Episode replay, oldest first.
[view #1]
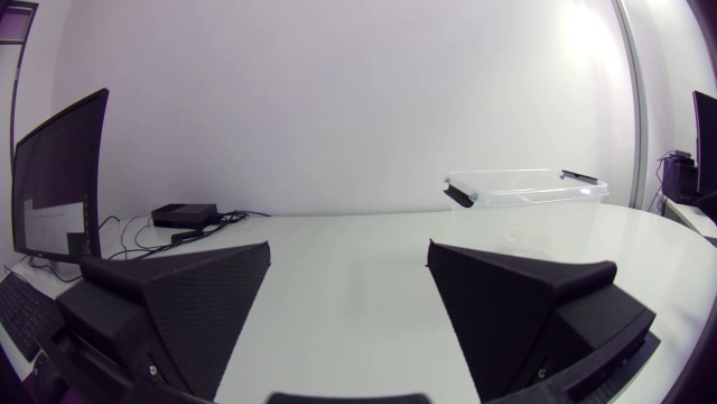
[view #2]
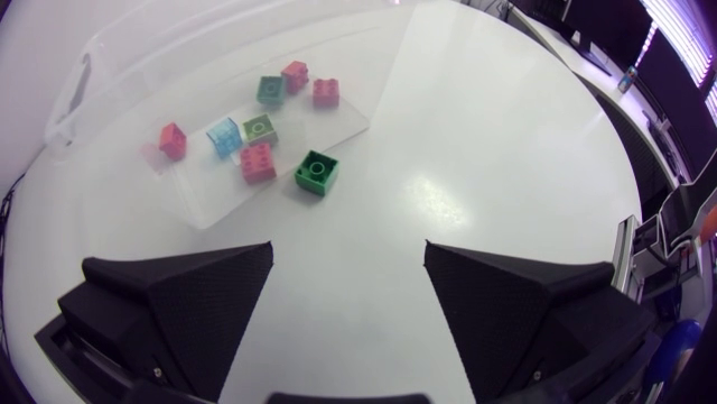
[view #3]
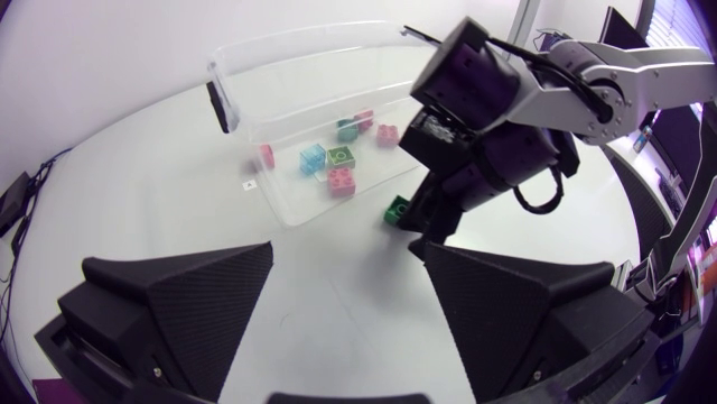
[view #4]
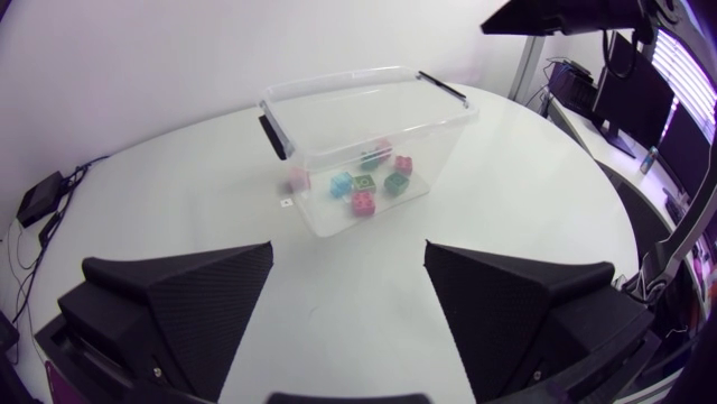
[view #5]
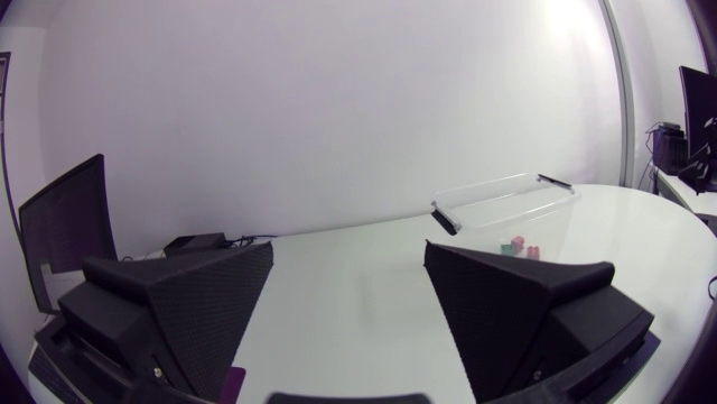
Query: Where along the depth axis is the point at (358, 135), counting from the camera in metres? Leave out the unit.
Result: 0.783
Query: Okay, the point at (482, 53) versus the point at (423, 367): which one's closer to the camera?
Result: point at (423, 367)
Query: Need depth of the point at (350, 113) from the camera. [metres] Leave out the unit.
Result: 0.766
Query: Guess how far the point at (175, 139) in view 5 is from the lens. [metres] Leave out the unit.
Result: 0.779
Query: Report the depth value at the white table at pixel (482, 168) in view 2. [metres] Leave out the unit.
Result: 0.275
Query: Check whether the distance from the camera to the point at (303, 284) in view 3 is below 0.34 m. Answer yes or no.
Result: yes
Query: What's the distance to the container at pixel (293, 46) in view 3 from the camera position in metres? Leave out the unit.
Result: 0.274
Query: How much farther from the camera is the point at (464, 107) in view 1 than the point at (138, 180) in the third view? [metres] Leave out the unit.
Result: 0.404
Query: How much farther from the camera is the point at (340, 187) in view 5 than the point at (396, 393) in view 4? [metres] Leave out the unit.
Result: 0.611
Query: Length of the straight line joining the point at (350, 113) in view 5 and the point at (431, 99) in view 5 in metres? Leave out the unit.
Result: 0.268
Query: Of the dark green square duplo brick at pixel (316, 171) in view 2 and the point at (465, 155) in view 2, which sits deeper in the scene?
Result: point at (465, 155) in view 2
